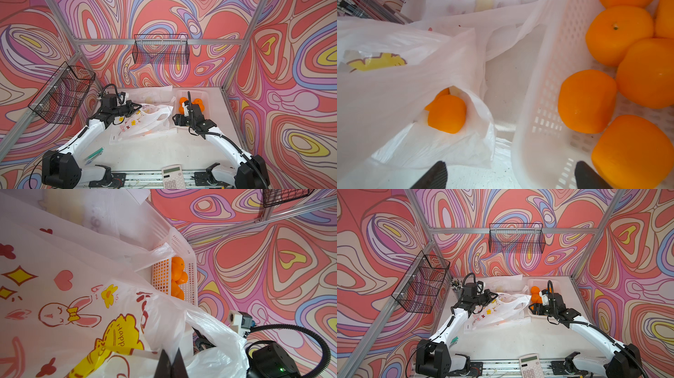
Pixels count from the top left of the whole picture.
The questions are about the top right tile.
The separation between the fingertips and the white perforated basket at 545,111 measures 10.2 centimetres.
